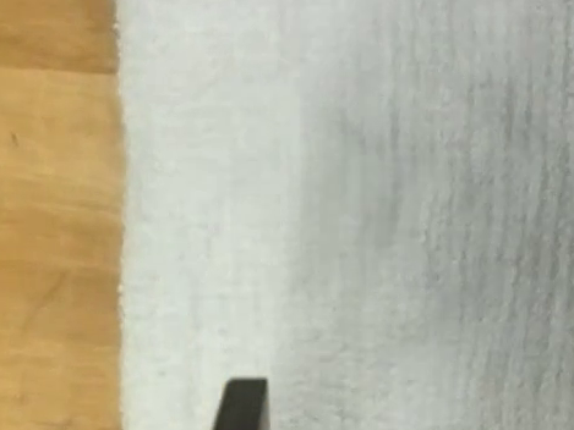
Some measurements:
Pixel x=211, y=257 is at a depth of 9.5 inches.
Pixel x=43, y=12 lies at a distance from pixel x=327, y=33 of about 3.0 inches.
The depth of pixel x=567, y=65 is 8.8 inches.
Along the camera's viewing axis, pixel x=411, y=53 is 8.9 inches out.
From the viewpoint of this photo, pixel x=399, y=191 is 9.2 inches away.
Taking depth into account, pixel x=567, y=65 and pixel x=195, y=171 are 3.9 inches apart.
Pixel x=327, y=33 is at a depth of 8.9 inches.
